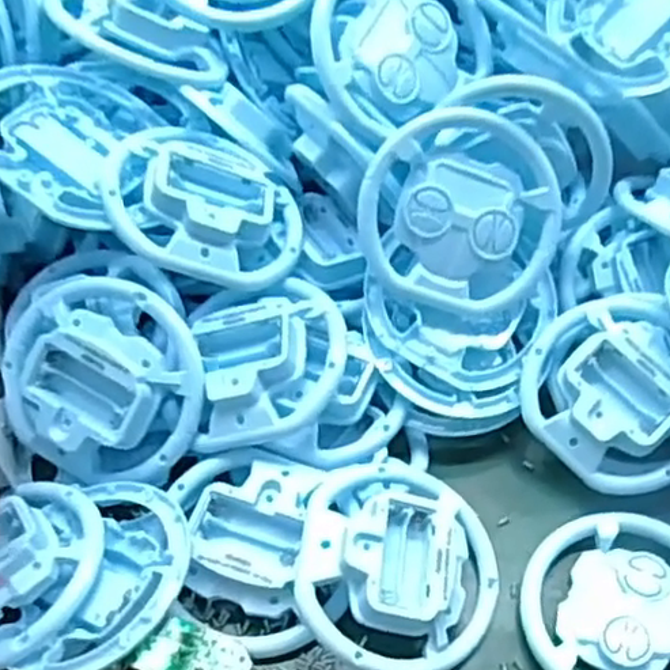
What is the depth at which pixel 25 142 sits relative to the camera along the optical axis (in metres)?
0.47

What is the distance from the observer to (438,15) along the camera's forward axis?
49.8 centimetres

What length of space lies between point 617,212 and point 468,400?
15.7 centimetres

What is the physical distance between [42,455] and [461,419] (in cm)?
21.7

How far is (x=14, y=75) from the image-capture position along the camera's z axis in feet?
1.63

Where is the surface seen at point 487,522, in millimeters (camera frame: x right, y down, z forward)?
(80, 98, 446)

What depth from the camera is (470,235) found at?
46.3 cm

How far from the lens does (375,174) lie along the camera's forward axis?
459mm

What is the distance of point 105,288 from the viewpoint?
46.5cm

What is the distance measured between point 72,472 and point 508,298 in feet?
0.81

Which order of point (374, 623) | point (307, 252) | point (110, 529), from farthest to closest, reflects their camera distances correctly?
point (307, 252)
point (110, 529)
point (374, 623)

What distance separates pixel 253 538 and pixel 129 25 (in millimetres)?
282

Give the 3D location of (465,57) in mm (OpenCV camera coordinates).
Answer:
(75, -154, 516)

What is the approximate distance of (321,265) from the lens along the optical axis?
0.50 m

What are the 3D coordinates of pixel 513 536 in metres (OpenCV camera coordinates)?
(0.092, 0.104, 0.438)

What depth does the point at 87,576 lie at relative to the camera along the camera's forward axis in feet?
1.32

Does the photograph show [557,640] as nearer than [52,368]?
Yes

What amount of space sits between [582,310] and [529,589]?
0.15 meters

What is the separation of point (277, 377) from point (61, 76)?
20.6 centimetres

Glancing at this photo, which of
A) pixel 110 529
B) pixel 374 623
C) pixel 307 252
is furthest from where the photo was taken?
pixel 307 252

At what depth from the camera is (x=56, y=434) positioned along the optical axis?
43.9 centimetres

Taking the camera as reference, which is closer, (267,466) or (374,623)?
(374,623)
